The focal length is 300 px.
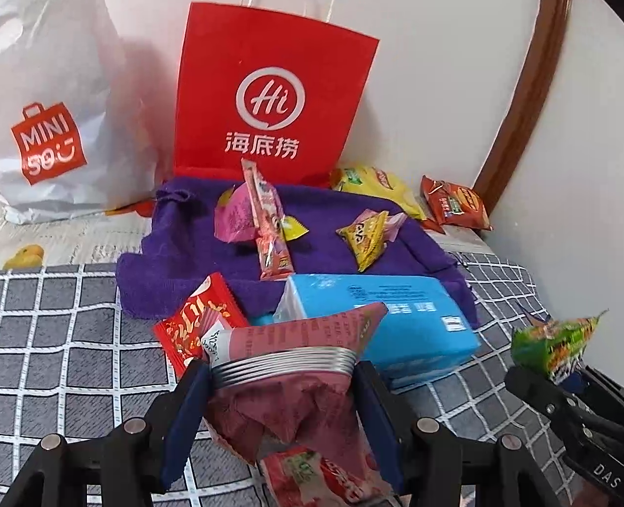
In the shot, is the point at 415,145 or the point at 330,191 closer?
the point at 330,191

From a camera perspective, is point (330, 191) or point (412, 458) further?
point (330, 191)

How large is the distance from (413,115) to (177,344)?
1.855 ft

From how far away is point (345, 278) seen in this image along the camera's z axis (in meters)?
0.235

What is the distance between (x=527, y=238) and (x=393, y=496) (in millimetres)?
667

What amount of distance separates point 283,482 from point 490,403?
0.750 feet

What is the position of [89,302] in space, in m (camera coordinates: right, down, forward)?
(-0.191, 0.037, 0.208)

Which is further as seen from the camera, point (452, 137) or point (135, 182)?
point (452, 137)

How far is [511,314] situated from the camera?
0.382 metres

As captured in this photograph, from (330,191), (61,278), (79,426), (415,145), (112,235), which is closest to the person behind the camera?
(79,426)

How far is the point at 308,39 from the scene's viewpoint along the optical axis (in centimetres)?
29.7

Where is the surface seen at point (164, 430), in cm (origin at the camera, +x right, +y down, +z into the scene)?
(-3.9, 4.7, 6.4)

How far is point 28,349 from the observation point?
151 mm

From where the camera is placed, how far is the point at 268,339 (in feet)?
0.360

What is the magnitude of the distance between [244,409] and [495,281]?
1.592 ft

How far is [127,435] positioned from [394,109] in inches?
23.45

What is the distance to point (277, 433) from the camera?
0.099 metres

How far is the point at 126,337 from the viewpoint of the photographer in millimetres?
199

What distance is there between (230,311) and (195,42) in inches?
11.79

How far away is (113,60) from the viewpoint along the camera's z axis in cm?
23.2

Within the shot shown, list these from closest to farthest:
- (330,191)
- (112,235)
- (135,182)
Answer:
(112,235)
(135,182)
(330,191)

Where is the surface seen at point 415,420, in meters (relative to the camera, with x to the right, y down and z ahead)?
(0.031, 0.047, 0.074)

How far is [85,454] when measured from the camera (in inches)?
2.01
